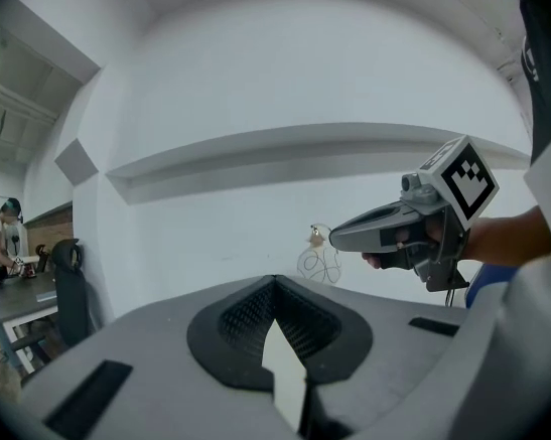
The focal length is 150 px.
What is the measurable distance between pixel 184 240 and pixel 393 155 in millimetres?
1061

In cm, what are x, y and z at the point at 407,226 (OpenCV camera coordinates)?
(13.1, 0.9, 12.4)

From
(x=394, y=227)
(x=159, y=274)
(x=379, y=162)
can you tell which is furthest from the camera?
(x=159, y=274)

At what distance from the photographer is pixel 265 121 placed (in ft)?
1.428

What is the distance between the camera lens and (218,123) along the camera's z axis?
0.446 m

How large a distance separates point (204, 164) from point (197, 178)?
0.238ft

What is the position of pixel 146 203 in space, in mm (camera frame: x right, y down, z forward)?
(-682, -70, 657)

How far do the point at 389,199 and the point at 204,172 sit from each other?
84.3cm

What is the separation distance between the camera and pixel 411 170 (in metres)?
0.571

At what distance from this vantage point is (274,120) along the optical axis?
0.433m

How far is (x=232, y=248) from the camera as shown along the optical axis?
63.3 cm

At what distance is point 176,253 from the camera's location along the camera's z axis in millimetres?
653

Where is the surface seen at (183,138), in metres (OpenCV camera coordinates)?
(-0.340, -0.294, 0.458)

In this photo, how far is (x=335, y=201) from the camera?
601 millimetres

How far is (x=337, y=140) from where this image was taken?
22.18 inches

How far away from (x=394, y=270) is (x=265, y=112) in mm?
855

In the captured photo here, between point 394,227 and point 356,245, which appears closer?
point 394,227

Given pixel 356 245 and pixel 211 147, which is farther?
pixel 211 147

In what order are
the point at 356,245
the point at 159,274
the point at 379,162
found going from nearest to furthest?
the point at 356,245
the point at 379,162
the point at 159,274

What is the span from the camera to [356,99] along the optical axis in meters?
0.408

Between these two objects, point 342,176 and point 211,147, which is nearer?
point 211,147

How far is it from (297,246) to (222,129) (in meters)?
0.526

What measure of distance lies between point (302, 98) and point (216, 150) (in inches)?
15.29
